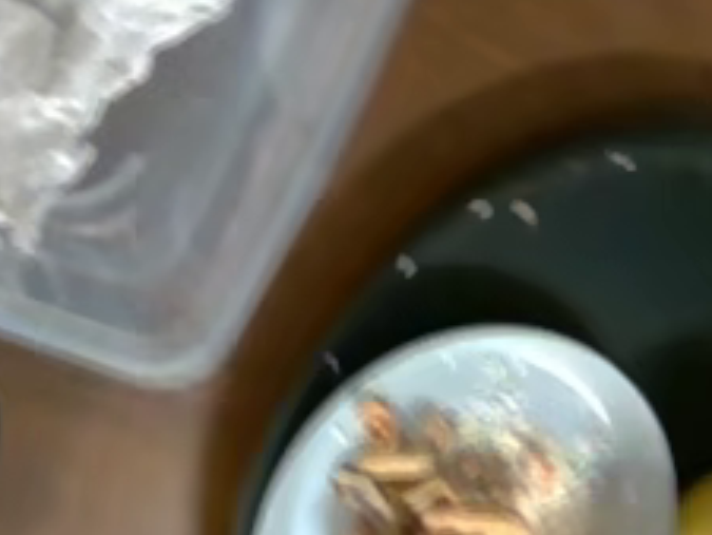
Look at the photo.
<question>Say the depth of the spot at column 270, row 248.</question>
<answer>372 millimetres</answer>
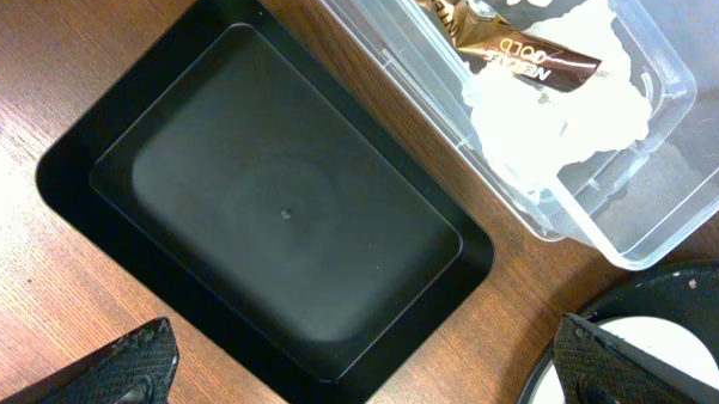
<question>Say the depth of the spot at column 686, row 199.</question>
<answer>238 millimetres</answer>
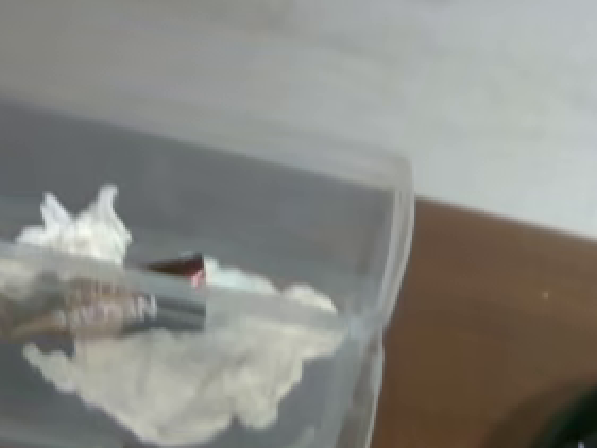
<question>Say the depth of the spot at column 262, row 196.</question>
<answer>440 millimetres</answer>
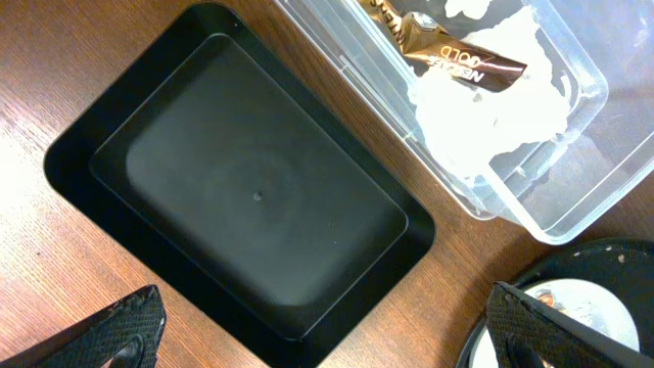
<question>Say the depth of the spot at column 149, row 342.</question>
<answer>88 millimetres</answer>
